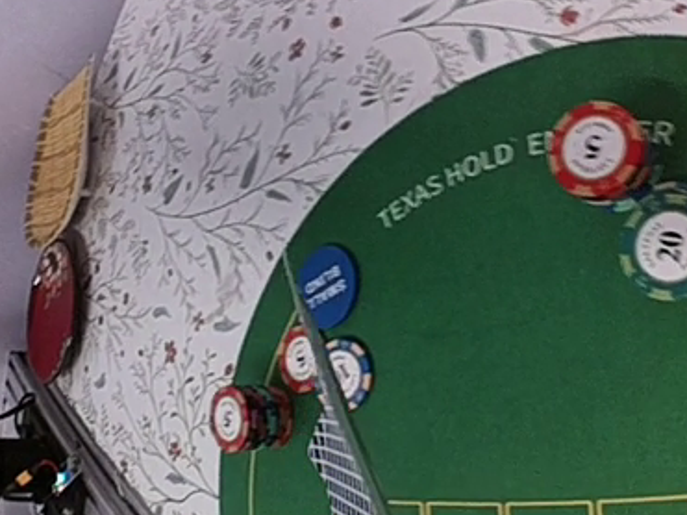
How far does point x=337, y=186 lie from the point of view of this shot? Reply in plain English.
Maybe 0.375 m.
For this image, determine the depth of point x=54, y=449. Reply in plain English.
About 0.617 m.
At what distance from the camera does point x=139, y=352 appear? Reply in plain English.
Depth: 0.519 m.
Tell me the distance from the camera to point x=306, y=458. Reply in plain English.
The camera is 0.358 m from point x=306, y=458.
